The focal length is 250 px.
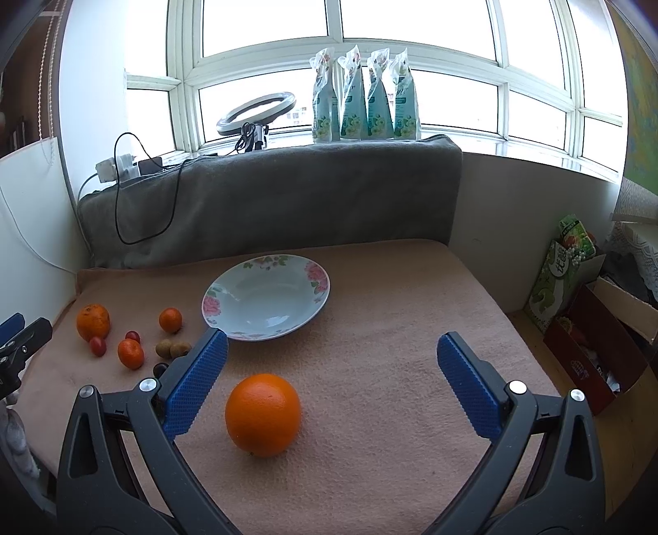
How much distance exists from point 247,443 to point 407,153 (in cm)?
42.6

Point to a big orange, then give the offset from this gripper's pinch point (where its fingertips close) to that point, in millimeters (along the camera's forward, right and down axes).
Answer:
[263, 413], offset (30, -51, 78)

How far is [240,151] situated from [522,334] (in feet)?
2.633

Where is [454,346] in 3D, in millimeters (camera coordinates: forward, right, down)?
(89, 50, 35)

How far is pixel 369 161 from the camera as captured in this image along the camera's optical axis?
37.6cm

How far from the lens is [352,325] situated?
0.307 meters

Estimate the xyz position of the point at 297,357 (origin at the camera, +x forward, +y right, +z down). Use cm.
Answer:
(26.9, -3.7, 11.0)

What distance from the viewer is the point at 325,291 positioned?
31.9 cm

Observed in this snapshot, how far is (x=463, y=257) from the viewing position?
1.600 feet

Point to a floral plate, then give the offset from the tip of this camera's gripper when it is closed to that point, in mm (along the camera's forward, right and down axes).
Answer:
(267, 296), offset (230, -93, 16)

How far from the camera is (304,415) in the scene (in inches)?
8.04

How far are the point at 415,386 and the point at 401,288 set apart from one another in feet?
0.533

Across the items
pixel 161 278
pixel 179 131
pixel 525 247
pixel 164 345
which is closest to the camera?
pixel 164 345

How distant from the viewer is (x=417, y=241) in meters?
0.453

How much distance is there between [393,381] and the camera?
8.98 inches

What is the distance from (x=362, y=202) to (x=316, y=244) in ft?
0.364

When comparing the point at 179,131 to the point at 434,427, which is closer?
the point at 434,427

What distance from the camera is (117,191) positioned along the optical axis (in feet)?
1.135

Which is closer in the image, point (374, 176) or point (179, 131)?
point (374, 176)
